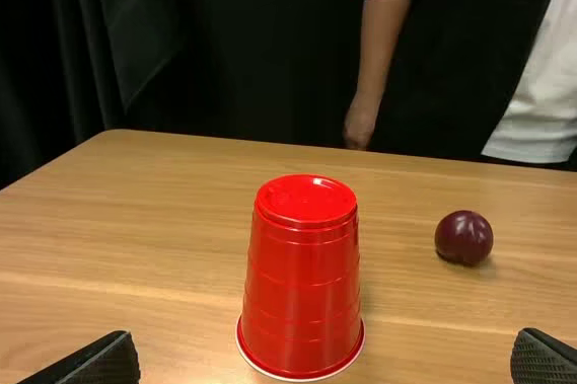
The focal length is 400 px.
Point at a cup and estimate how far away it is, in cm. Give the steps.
Position in the image: (300, 329)
Endpoints: (300, 174), (300, 380)
Span in pixels = 380 - 174 = 206 px
Physical span ~ 13.5 cm
Depth = focal length * physical span / span in pixels = 400 * 13.5 / 206 = 26.2 cm
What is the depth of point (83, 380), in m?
0.07
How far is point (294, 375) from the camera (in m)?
0.26
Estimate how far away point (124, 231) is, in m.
0.39
